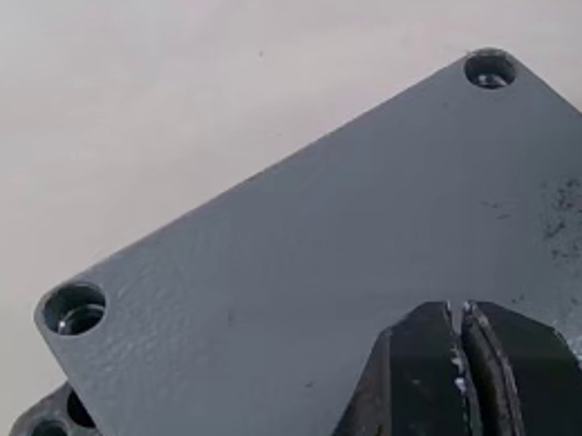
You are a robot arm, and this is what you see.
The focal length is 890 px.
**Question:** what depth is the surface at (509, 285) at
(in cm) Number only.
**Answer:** 11.2

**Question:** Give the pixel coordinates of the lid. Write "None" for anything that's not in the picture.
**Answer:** (428, 220)

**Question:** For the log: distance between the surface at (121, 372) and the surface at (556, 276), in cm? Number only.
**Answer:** 5.6

